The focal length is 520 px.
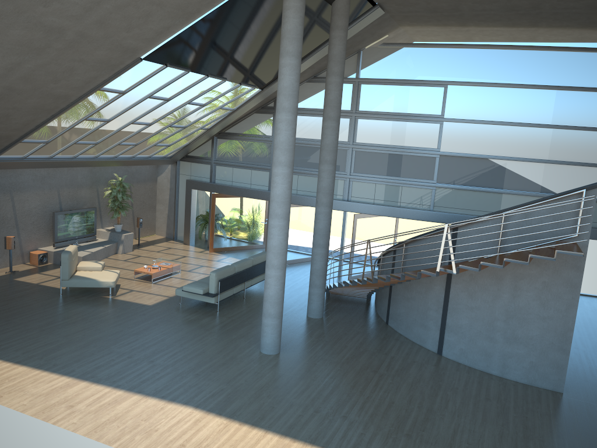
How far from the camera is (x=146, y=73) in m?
10.5

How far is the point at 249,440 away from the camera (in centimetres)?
682

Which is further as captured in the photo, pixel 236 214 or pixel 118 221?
pixel 236 214

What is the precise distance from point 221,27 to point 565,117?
9.01m

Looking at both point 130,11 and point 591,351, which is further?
point 591,351

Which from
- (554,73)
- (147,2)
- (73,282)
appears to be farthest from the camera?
(554,73)

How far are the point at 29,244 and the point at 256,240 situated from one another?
282 inches

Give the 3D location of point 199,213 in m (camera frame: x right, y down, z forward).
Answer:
(-3.86, -0.40, 20.07)

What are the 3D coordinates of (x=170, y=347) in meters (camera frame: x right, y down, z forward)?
(-2.36, 2.27, 9.54)

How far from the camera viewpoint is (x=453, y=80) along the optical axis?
13.8 meters

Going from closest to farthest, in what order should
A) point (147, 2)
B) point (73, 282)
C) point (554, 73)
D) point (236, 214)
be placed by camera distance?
point (147, 2), point (73, 282), point (554, 73), point (236, 214)

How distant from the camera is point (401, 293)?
36.3 ft

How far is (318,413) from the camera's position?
25.0 feet

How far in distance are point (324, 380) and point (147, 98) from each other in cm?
735

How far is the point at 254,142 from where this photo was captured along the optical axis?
16.4 m

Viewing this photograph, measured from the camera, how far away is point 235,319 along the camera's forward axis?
36.7 feet

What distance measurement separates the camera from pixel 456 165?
14045mm

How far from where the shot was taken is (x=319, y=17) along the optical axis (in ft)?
36.6

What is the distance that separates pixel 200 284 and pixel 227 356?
2670 millimetres

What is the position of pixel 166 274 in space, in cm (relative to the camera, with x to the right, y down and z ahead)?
(-356, 136, 1392)

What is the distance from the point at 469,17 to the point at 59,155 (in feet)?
35.2

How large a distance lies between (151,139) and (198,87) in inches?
128
